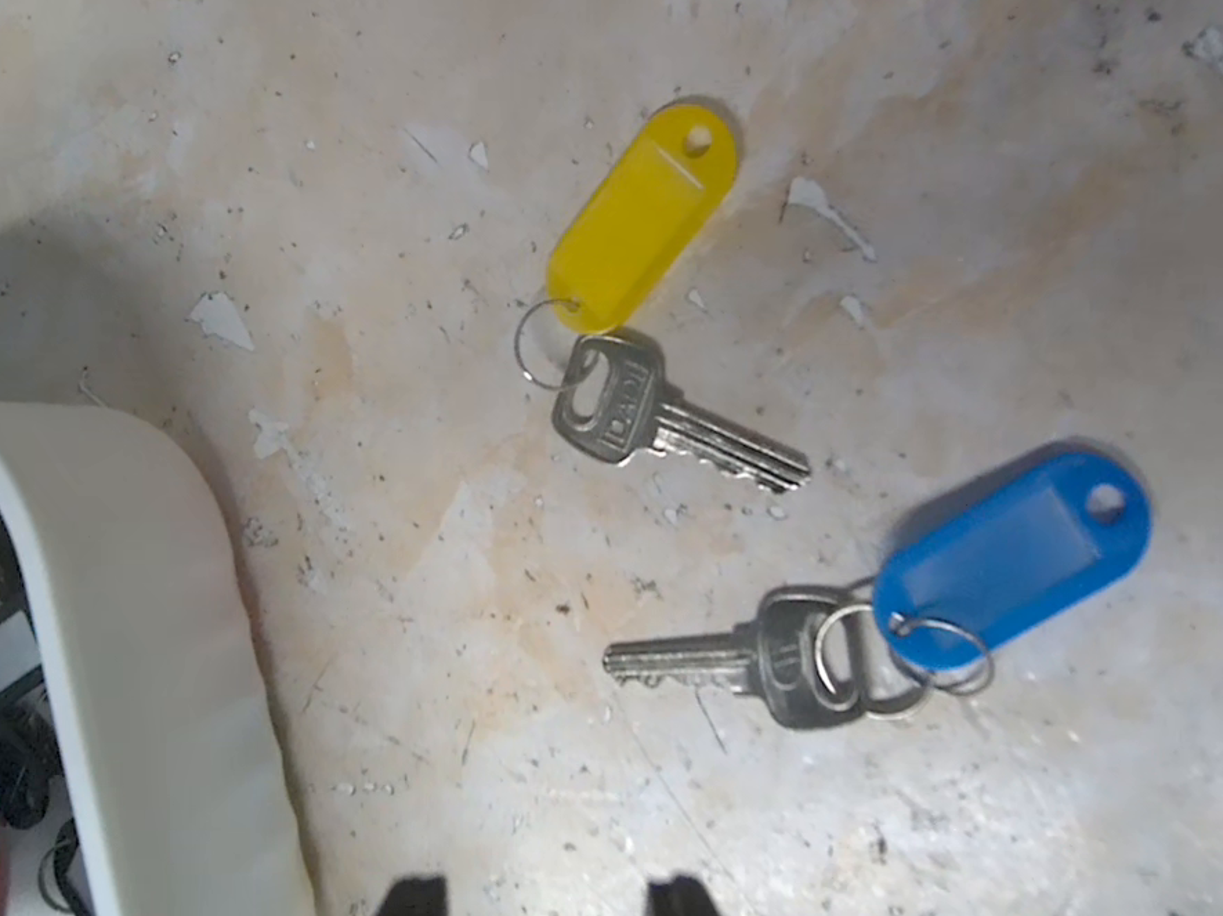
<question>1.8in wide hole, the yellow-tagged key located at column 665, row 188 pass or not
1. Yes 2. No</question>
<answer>1</answer>
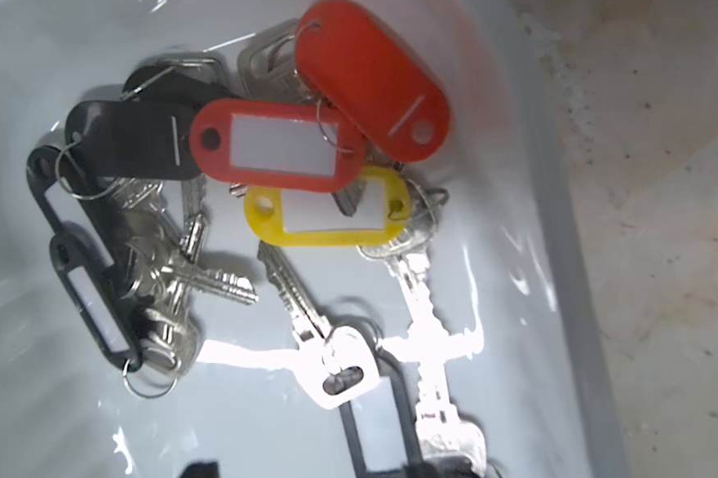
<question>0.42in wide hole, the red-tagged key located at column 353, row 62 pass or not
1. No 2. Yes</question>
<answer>1</answer>
